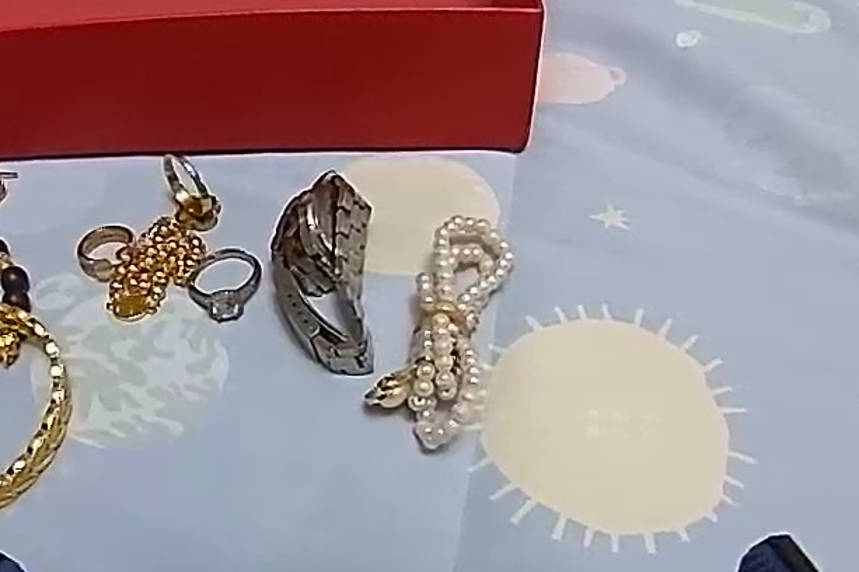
Operator: The silver watch is the destination. Which way should the empty red box at <181, 89> be pushed: left or right?
(a) left
(b) right
Robot: (b)
Operator: To reach the empty red box at <181, 89> in this image, which way should the silver watch go vertically?
(a) down
(b) up
Robot: (b)
Operator: At a 5.7 centimeters opening, is the silver watch too wide for the gripper fingers?
(a) No
(b) Yes
Robot: (a)
